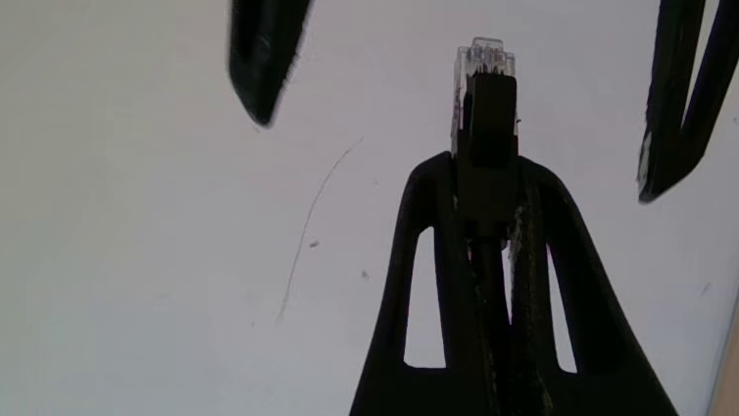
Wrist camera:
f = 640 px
distance the surface at (185, 201) and the surface at (22, 181)
a) 6.6 inches
b) 14.7 inches
c) 4.4 inches
d) 9.9 inches
Answer: c
what is distance of the surface at (4, 283) to the camera
a) 18.5 inches
b) 36.5 inches
Answer: a
Where along the depth axis is the surface at (466, 36), counting from the camera?
a) 31.6 inches
b) 9.7 inches
c) 21.3 inches
d) 14.4 inches
Answer: c
Could you estimate how far the surface at (244, 157) is from the camera?
a) 43.7 inches
b) 29.5 inches
c) 19.9 inches
Answer: c
